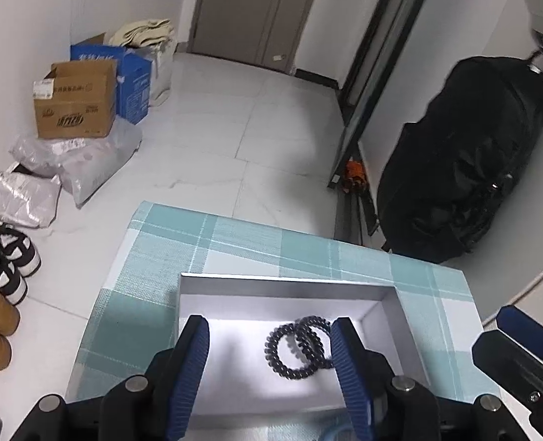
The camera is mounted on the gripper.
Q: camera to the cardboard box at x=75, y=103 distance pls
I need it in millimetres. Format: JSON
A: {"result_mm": 759}
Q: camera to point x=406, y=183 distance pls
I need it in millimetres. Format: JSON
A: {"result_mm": 566}
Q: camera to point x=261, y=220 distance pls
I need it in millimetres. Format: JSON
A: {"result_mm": 985}
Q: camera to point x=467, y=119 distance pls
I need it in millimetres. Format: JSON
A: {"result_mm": 425}
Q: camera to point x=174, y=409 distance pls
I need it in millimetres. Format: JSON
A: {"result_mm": 65}
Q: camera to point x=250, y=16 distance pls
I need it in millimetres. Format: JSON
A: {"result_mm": 1963}
